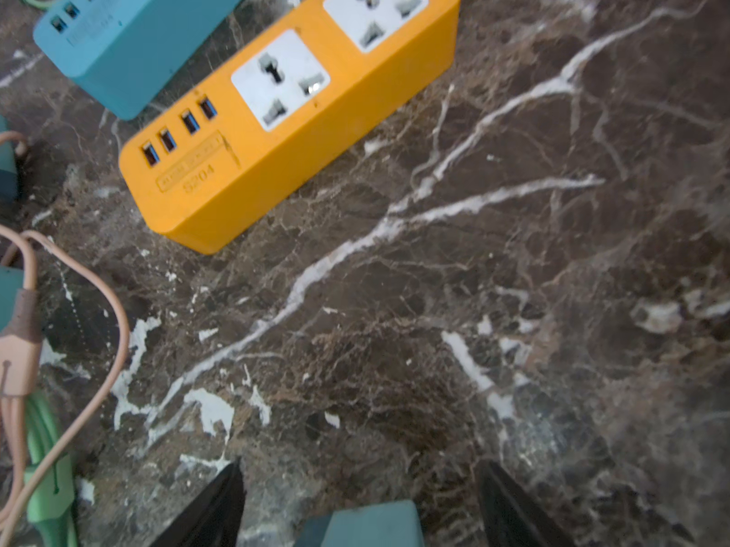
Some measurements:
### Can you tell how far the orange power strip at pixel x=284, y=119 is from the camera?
12.7 cm

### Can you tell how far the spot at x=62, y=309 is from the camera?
15.9 cm

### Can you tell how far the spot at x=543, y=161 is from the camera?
13.9 cm

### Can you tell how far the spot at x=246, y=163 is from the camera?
12.6 cm

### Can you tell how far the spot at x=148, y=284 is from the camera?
15.5 cm

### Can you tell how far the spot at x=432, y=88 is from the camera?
15.4 cm

